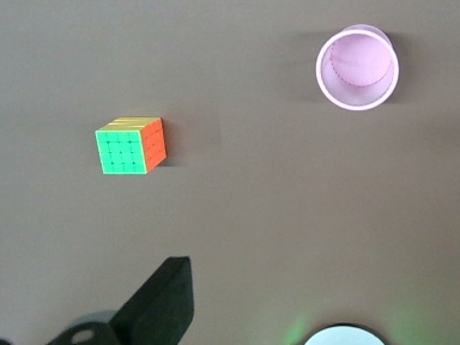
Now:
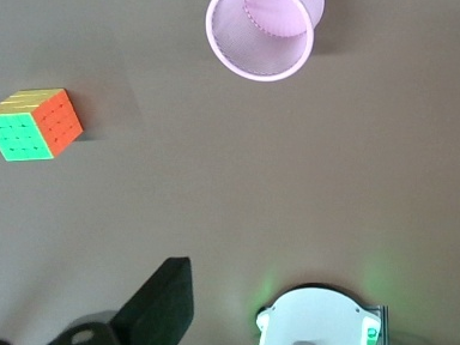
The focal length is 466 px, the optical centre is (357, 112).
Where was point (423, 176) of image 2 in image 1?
[458, 216]
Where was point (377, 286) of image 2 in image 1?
[405, 333]
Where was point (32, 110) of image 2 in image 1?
[141, 129]
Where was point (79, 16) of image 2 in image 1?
[192, 57]
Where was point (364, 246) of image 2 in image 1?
[399, 284]
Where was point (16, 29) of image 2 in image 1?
[135, 64]
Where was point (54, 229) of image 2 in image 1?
[110, 253]
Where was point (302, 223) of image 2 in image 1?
[345, 258]
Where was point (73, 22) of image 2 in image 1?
[185, 62]
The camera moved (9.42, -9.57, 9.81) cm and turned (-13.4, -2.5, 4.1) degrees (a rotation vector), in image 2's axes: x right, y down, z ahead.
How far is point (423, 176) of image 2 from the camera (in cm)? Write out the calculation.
In image 1: (458, 216)
Lens distortion: small
Without the rotation = (458, 216) rotated by (13.4, 2.5, -4.1) degrees = (480, 98)
Shift in y = 98 - 176 = -78 px
Pixels from centre = 98 - 112 = -14 px
Depth = (focal length * move down - pixels from centre * move ahead) / shift = (466 * (-9.57) - (-14) * 9.81) / (-78) = (-4459.62 - (-137.34)) / (-78) = -4322.28 / (-78) = 55.4 cm
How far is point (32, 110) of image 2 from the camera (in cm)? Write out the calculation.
In image 1: (141, 129)
Lens distortion: small
Without the rotation = (141, 129) rotated by (13.4, 2.5, -4.1) degrees = (160, 34)
Shift in x = 160 - 32 = 128 px
Pixels from centre = 160 - 357 = -197 px
Depth = (focal length * move right - pixels from centre * move ahead) / shift = (466 * 9.42 - (-197) * 9.81) / 128 = (4389.72 - (-1932.57)) / 128 = 6322.29 / 128 = 49.4 cm
